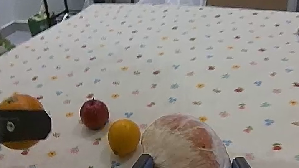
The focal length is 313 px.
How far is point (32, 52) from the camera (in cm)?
38.7
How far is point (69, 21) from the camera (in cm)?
47.5
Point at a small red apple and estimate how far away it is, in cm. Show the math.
Pixel: (94, 114)
Edge pixels: (83, 125), (105, 103)
Span in pixels = sqrt((105 - 83)^2 + (125 - 103)^2) = 31 px
Real span ≈ 2.5 cm
Distance from the camera = focal length * real span / span in pixels = 313 * 2.5 / 31 = 25.2 cm
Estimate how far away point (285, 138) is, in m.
0.230
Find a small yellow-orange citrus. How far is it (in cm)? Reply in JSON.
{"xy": [124, 136], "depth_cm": 21.8}
